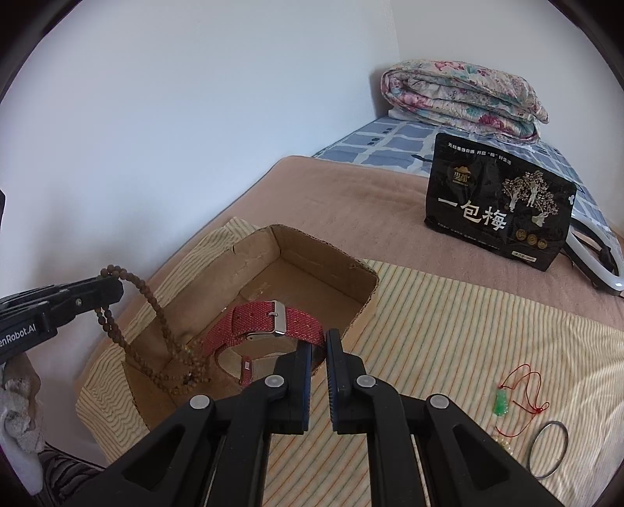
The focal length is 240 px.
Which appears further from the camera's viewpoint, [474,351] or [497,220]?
[497,220]

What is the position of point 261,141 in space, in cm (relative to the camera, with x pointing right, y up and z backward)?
(-12.7, 30.8, -50.4)

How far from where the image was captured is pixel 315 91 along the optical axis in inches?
22.27

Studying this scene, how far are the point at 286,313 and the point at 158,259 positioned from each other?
0.413 meters

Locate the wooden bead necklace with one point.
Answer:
[156, 324]

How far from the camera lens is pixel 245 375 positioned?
12.4cm

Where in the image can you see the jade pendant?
(501, 404)

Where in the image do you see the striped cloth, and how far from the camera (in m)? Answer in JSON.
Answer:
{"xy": [449, 332], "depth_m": 0.229}

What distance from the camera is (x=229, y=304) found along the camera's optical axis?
0.298 metres

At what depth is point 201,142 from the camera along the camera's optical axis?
1.250 ft

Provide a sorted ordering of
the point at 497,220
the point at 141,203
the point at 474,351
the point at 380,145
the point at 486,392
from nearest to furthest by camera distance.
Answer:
the point at 486,392, the point at 474,351, the point at 497,220, the point at 141,203, the point at 380,145

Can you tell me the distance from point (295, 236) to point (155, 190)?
0.289m

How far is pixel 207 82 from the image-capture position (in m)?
0.322

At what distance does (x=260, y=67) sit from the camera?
395 mm

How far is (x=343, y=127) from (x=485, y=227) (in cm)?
66.6

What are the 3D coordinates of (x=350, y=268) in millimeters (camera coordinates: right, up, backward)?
(37, 3, -245)

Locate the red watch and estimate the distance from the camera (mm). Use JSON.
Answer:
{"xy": [269, 324], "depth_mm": 101}

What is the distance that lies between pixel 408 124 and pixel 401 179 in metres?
0.560

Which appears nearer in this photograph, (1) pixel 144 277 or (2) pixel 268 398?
(2) pixel 268 398

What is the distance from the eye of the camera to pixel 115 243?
0.310 metres

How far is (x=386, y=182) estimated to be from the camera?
1.482 ft
